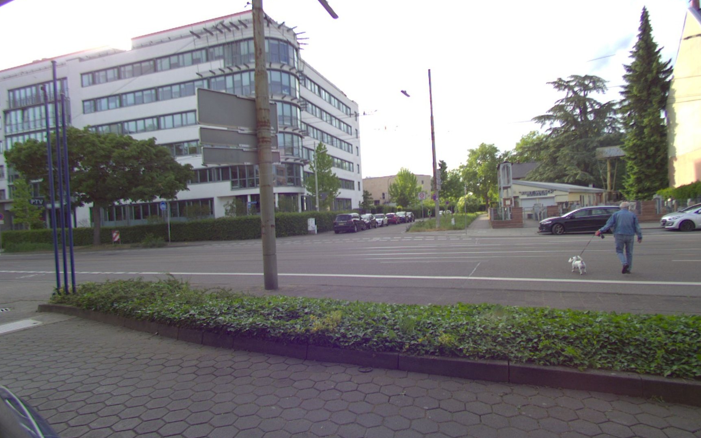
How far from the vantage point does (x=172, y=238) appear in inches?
1364

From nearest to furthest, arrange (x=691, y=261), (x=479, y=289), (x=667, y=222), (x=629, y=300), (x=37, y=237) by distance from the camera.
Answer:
(x=629, y=300)
(x=479, y=289)
(x=691, y=261)
(x=667, y=222)
(x=37, y=237)

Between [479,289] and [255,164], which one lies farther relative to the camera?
[255,164]

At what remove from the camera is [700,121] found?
3068 cm

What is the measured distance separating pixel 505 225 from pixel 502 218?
35.5 inches

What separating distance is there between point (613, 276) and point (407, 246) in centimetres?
1103

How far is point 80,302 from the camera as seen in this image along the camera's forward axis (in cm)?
725

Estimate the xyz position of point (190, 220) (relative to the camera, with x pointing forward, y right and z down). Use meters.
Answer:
(40.91, -16.13, 0.12)

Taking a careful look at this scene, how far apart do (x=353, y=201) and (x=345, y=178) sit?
5103 millimetres

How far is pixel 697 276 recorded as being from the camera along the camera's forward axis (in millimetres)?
8895

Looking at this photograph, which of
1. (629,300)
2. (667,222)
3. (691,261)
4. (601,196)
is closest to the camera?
(629,300)

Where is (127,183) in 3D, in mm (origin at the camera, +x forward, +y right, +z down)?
(30651, -16894, -2632)

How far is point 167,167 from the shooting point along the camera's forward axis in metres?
31.9

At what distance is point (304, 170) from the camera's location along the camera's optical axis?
168ft

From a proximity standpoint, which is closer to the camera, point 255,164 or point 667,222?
point 255,164

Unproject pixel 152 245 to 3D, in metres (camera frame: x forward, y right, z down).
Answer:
(30.79, -15.07, 1.96)

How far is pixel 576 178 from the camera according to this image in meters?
71.1

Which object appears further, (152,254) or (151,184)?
(151,184)

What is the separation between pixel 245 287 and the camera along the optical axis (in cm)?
1021

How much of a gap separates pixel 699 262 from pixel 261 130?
11.5 meters

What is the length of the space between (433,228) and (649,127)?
78.9ft

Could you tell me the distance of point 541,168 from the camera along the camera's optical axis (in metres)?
74.2

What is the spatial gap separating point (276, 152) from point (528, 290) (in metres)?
6.47
